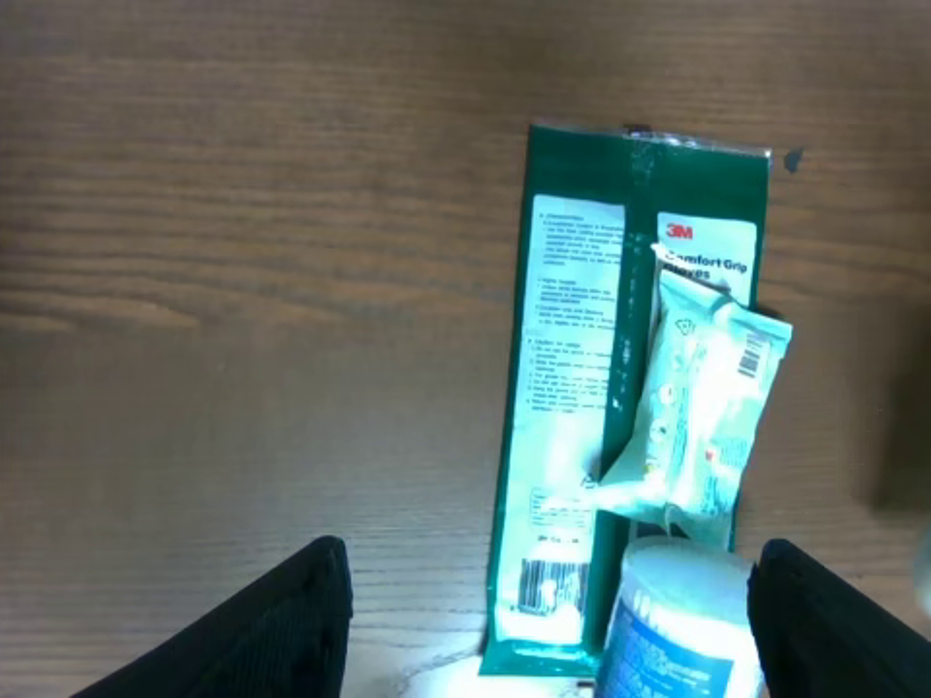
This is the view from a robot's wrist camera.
**Question:** What's the depth of the green package @ (625, 190) in this frame? Roughly is fine.
**Answer:** 14 in.

**Question:** Say whether the arm needs to shift left or right to align with the packet @ (720, 346).
**Answer:** Right.

**Question:** Relative to my fingertips, how far to the side is the green package @ (625, 190)? Roughly is fine.
**Answer:** Right by 2 in.

**Question:** tcp to the packet @ (720, 346) along the approach axis, how far
Roughly is fine.
**Answer:** 9 in.

